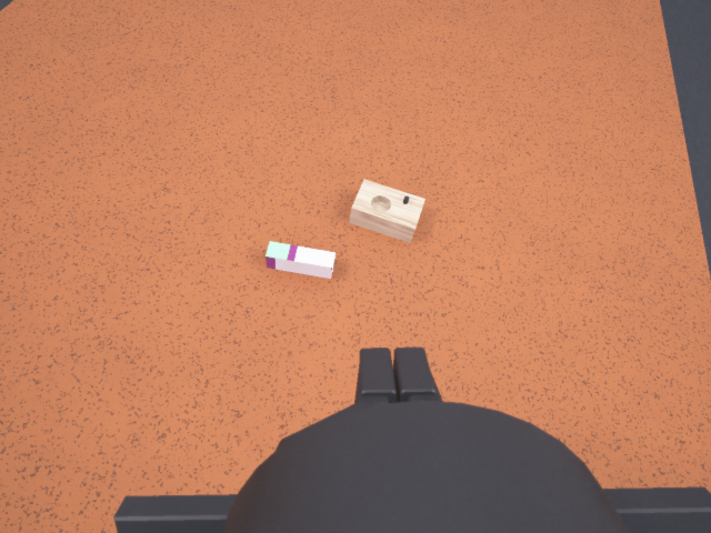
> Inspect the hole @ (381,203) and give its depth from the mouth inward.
0.9 centimeters
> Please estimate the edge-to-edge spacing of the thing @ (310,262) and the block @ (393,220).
5.2 centimeters
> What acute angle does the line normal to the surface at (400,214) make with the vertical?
0°
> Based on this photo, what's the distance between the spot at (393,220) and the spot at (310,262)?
9.3 centimeters
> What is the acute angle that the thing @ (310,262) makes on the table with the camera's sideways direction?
8°
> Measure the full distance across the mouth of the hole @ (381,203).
2.0 centimeters
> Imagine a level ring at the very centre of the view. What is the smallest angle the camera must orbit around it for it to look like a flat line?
58°
